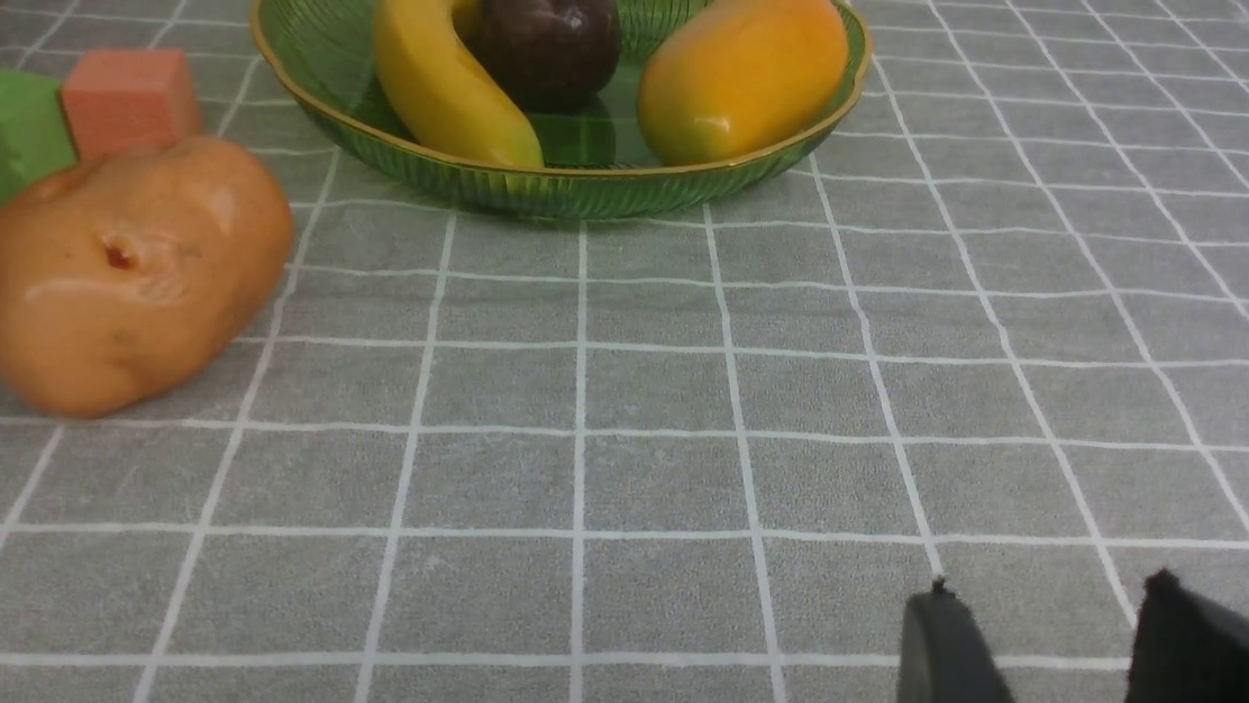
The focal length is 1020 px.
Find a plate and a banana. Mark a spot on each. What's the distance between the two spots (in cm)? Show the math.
Plate: pixel (601, 181), depth ≈ 35.4 cm
Banana: pixel (461, 116), depth ≈ 37.6 cm
Offset in the image plane ≈ 6.0 cm
Depth offset = 37.6 - 35.4 = 2.2 cm
Straight-line distance = sqrt(offset in the image plane^2 + depth offset^2) = sqrt(6.0^2 + 2.2^2) = 6.4 cm
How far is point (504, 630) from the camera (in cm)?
25.3
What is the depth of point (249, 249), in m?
0.297
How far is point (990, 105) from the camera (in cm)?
47.7
